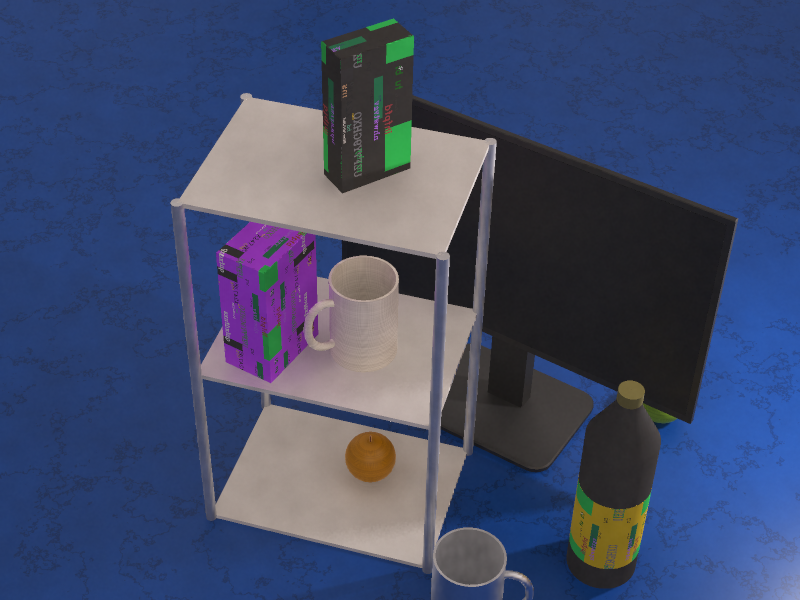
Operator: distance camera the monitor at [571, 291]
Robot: around 1.82 m
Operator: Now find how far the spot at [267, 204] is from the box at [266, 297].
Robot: around 0.12 m
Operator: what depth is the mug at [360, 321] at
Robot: around 1.66 m
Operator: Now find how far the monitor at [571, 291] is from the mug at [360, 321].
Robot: around 0.31 m
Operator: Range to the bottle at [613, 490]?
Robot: around 1.68 m
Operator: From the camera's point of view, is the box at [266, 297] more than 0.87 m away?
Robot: yes
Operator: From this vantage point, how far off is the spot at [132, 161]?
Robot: around 2.45 m
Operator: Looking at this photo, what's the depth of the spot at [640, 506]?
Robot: around 1.72 m
